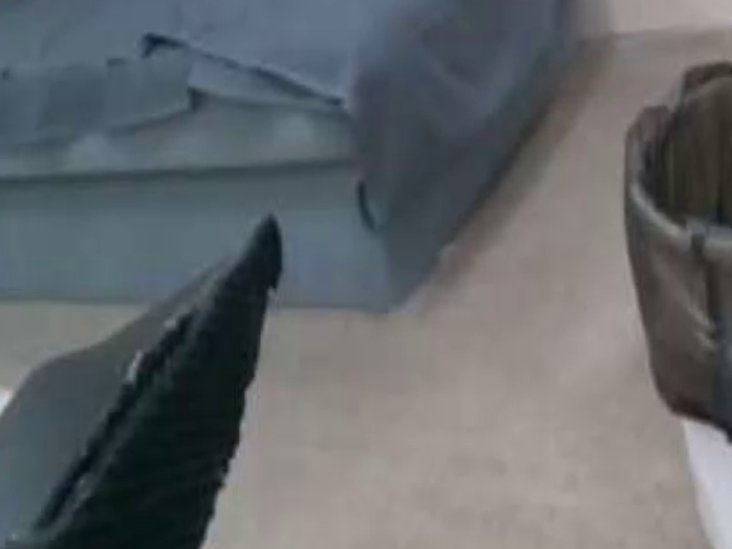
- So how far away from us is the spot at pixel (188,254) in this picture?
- Around 1.33 meters.
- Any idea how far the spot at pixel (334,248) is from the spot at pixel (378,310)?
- I get 0.09 meters.
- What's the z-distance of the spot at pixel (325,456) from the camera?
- About 1.00 meters.
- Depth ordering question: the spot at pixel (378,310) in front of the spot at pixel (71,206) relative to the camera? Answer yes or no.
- yes
